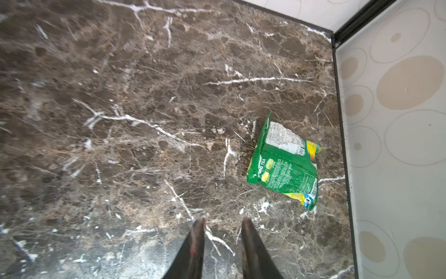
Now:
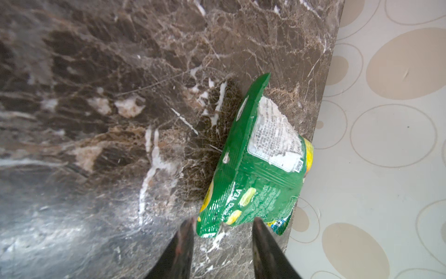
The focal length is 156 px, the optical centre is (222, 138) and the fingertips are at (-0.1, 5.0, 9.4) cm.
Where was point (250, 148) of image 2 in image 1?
[266, 141]
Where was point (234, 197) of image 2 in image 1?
[262, 163]
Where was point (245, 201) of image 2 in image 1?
[269, 166]
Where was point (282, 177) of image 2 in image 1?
[290, 156]
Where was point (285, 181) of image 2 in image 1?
[293, 159]
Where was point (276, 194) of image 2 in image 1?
[289, 166]
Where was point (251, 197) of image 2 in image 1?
[272, 165]
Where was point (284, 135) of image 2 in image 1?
[286, 135]
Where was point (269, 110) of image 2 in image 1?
[276, 126]
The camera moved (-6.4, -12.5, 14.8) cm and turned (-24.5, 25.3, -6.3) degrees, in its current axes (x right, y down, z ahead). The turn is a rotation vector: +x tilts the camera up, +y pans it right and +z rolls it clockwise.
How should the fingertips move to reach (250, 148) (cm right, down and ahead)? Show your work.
Match in image 1: (266, 141)
Lens distortion: small
With the camera's turn undone = (266, 141) rotated by (24.5, -25.3, 6.3) degrees = (199, 72)
Disparity in y = 72 - 148 = -76 px
Pixels from centre = 72 - 138 = -66 px
Depth = (focal length × move down - pixels from centre × move ahead) / disparity = (156 × (-12.5) - (-66) × 14.8) / (-76) = (-1950 - (-976.8)) / (-76) = -973.2 / (-76) = 12.8 cm
Right of the camera = (x - centre x) × depth / focal length = (250 - 222) × 12.8 / 156 = 2.3 cm
Down from the camera = (y - centre y) × depth / focal length = (148 - 138) × 12.8 / 156 = 0.8 cm
From the fingertips = (right, down, depth) - fingertips = (2.3, 0.8, 12.8) - (-0.1, 5.0, 9.4) = (2.4, -4.2, 3.4) cm
Between the fingers? no
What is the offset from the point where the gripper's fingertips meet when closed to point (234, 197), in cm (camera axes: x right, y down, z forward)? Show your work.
Match in image 1: (262, 163)
Lens distortion: small
With the camera's turn undone = (262, 163) rotated by (24.5, -25.3, 6.3) degrees = (192, 95)
Disparity in y = 95 - 197 = -102 px
Pixels from centre = 95 - 138 = -43 px
Depth = (focal length × move down - pixels from centre × move ahead) / disparity = (156 × (-12.5) - (-43) × 14.8) / (-102) = (-1950 - (-636.4)) / (-102) = -1313.6 / (-102) = 12.9 cm
Right of the camera ≈ 1.0 cm
Down from the camera ≈ 4.5 cm
From the fingertips = (right, down, depth) - fingertips = (1.0, 4.5, 12.9) - (-0.1, 5.0, 9.4) = (1.1, -0.5, 3.5) cm
Between the fingers? no
